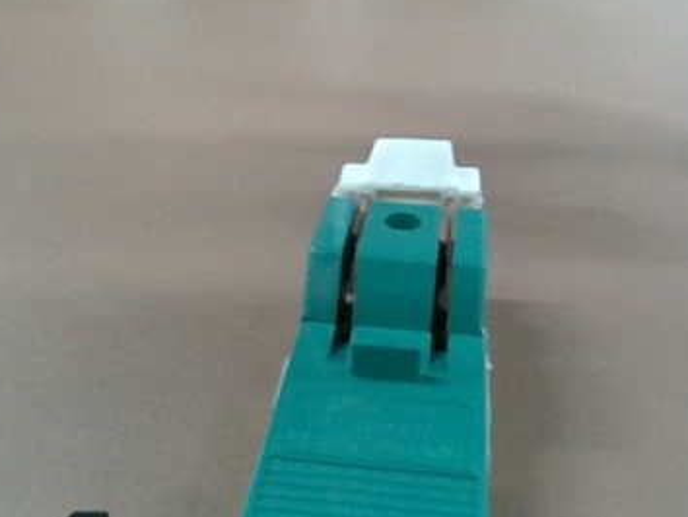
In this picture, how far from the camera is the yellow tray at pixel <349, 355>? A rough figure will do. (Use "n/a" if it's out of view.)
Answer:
n/a
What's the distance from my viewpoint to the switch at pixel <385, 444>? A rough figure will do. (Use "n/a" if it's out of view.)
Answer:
0.14 m
